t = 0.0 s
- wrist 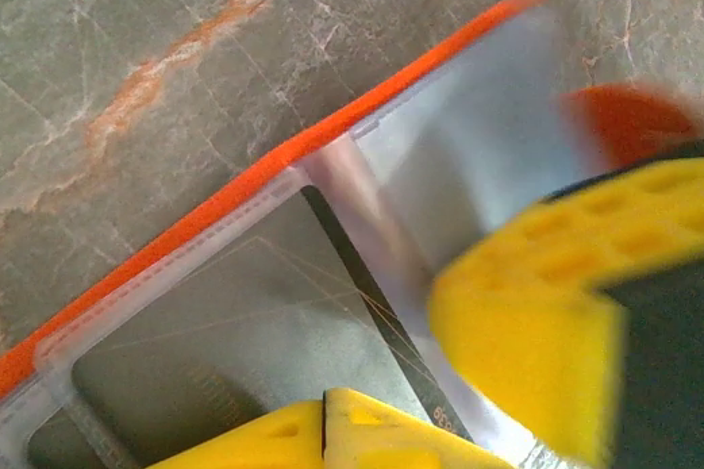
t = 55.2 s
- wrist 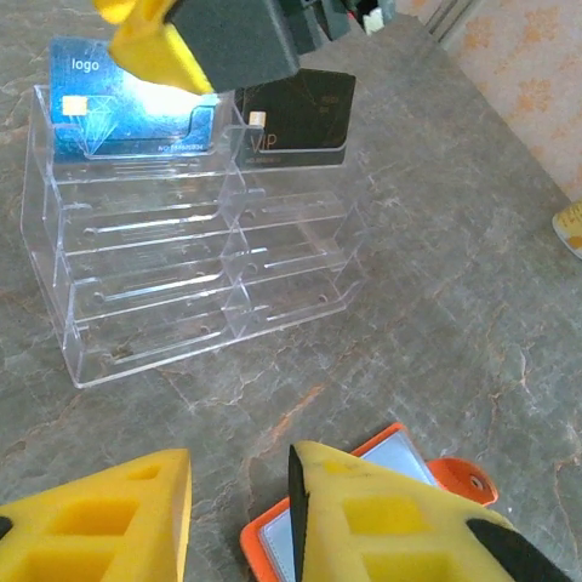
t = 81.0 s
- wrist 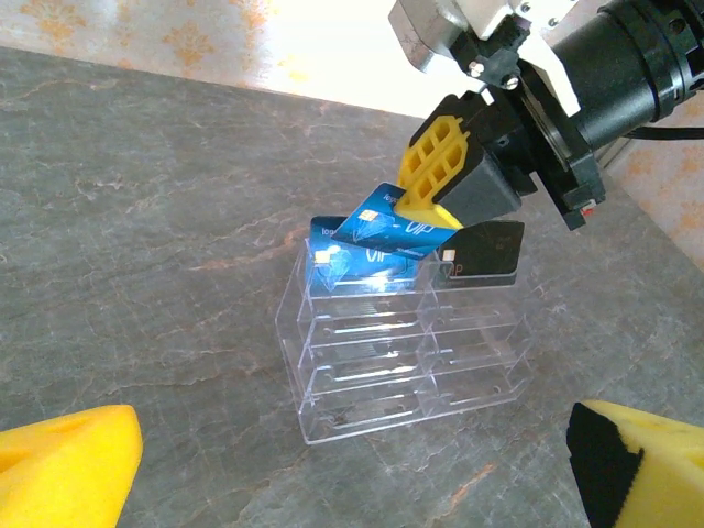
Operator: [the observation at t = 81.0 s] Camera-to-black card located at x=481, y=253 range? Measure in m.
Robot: About 0.345 metres.
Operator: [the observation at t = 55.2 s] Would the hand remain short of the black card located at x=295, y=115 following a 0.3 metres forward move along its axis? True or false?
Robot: False.
